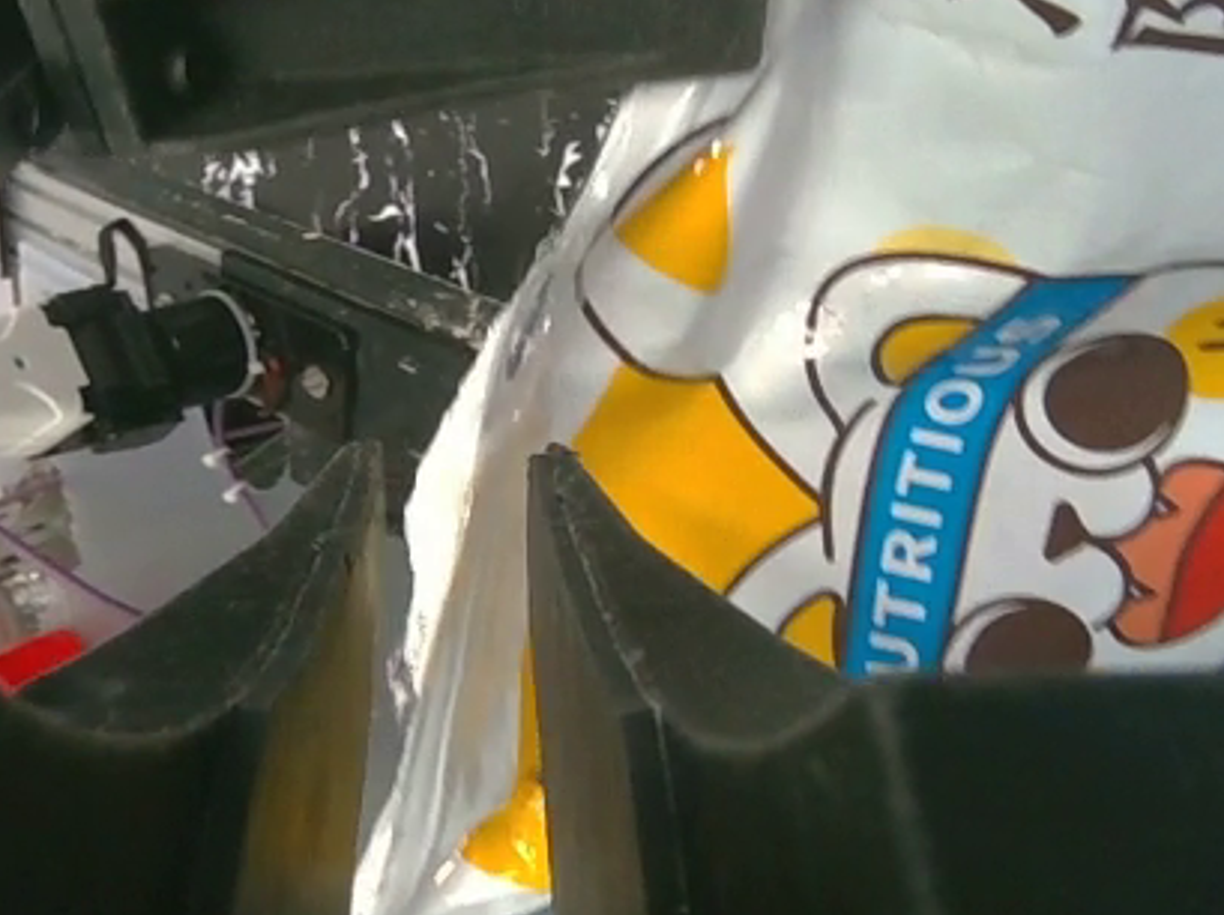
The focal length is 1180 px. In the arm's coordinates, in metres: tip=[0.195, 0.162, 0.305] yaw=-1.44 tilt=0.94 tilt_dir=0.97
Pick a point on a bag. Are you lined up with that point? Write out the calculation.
Bag: pixel (986, 330)
Going straight down, the gripper lands at: (721, 360)
Offset right in the image ~ 0.031 m
Offset up in the image ~ 0.006 m
Image right, in the arm's axes = (cos(yaw), sin(yaw)) = (cos(-1.44), sin(-1.44)) = (0.130, -0.991)
Image up, in the arm's axes = (-sin(yaw), cos(yaw)) = (0.991, 0.130)
Move = offset right * image right + offset up * image up = 0.031 * (0.130, -0.991) + 0.006 * (0.991, 0.130) = (0.010, -0.030) m
Target = tip + move = (0.195, 0.162) + (0.010, -0.030) = (0.205, 0.132) m
Length of the move = sqrt(0.010**2 + (-0.030)**2) = 0.032 m
Lined up (within 0.02 m)? 0.032 >= 0.02, so no
